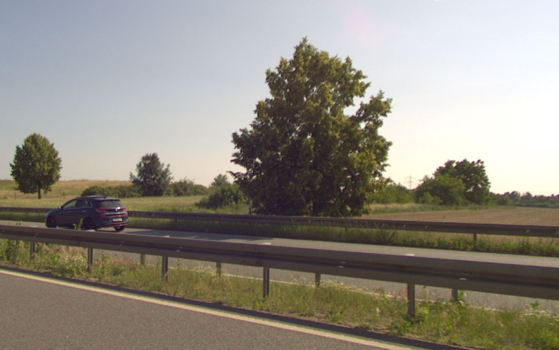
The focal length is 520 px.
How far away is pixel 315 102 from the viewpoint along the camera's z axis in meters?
23.1

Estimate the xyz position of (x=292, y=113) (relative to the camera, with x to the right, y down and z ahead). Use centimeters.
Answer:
(52, -249, 2194)

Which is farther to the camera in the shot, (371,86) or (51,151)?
(51,151)

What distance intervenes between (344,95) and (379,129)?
2.23 metres

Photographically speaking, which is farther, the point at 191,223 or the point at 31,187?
the point at 31,187

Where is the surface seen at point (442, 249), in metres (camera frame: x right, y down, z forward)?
(4.70, 2.13, 16.22)

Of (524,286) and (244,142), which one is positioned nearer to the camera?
(524,286)

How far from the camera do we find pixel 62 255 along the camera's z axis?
10.8 metres

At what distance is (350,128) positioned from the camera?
21949mm

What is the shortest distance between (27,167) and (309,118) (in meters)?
52.5

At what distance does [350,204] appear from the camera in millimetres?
23131

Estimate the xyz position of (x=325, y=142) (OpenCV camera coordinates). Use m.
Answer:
(1.80, -1.29, 21.65)

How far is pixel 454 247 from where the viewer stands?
53.2 ft

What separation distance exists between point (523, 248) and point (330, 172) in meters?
8.38

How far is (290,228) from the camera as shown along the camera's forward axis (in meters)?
19.3

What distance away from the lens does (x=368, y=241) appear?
57.4 ft

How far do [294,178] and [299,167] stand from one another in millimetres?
976

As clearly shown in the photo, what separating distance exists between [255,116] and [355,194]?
5948 millimetres

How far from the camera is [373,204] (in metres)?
22.7

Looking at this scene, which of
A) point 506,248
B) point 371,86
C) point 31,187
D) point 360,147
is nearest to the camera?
point 506,248

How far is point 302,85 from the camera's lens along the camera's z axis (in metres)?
21.9

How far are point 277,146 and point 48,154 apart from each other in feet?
167

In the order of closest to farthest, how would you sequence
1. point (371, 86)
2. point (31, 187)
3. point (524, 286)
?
point (524, 286), point (371, 86), point (31, 187)
